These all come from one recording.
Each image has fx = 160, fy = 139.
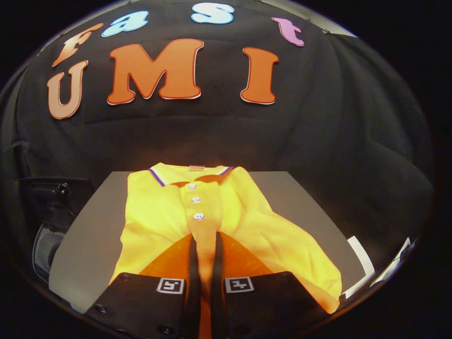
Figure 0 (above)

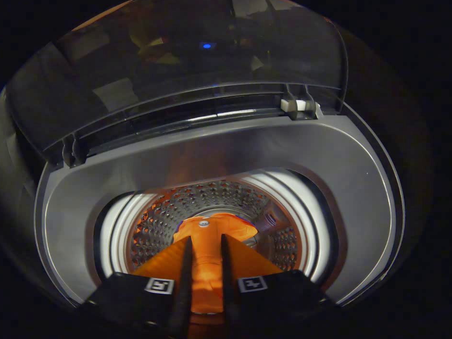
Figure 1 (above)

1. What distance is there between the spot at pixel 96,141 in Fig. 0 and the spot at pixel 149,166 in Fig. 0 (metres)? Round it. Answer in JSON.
{"value_m": 0.31}
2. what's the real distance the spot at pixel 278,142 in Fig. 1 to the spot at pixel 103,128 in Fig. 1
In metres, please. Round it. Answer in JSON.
{"value_m": 0.13}
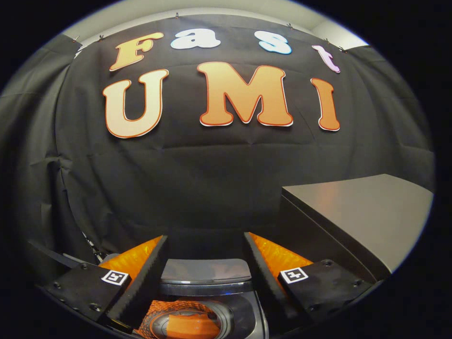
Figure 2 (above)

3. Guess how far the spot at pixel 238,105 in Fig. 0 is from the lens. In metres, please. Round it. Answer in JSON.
{"value_m": 0.64}
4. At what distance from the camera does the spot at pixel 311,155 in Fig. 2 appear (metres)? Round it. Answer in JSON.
{"value_m": 0.65}
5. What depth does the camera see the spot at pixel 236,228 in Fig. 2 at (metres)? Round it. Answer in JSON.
{"value_m": 0.65}
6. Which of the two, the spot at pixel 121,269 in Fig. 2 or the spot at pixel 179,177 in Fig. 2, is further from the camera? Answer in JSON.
{"value": "spot at pixel 179,177 in Fig. 2"}
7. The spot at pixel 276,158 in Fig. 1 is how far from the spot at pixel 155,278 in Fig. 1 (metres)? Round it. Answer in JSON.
{"value_m": 0.12}
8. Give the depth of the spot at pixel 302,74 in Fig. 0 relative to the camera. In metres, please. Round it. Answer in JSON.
{"value_m": 0.63}
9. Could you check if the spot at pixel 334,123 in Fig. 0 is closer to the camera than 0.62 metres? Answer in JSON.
{"value": false}
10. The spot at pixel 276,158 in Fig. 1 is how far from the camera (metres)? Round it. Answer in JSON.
{"value_m": 0.11}
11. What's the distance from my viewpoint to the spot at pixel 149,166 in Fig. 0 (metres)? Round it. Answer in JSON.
{"value_m": 0.68}
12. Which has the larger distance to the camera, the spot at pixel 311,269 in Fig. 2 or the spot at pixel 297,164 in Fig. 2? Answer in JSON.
{"value": "spot at pixel 297,164 in Fig. 2"}
